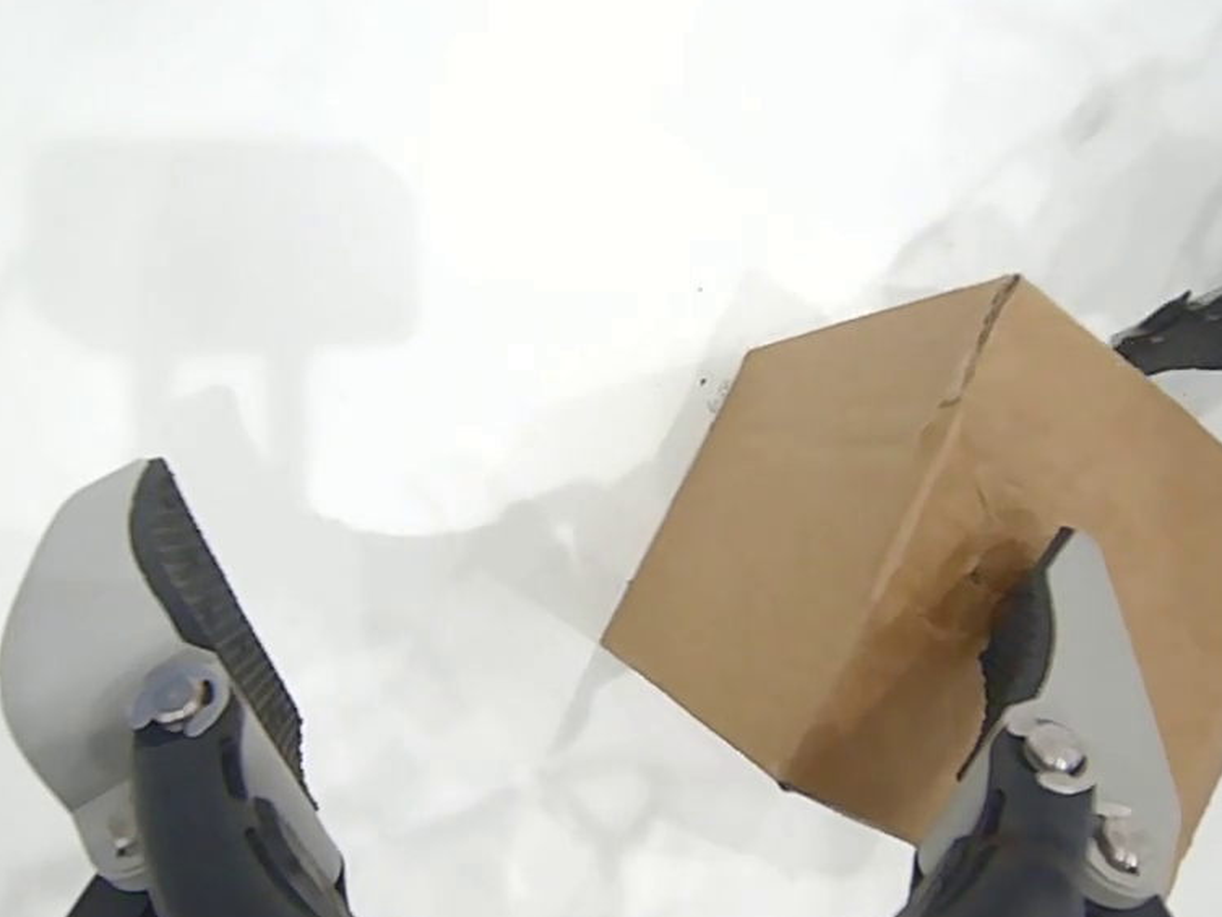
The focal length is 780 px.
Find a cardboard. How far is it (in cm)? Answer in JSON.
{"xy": [886, 471], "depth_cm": 12.0}
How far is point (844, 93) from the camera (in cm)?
19.1
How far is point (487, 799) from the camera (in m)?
0.17
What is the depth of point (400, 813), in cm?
16.9
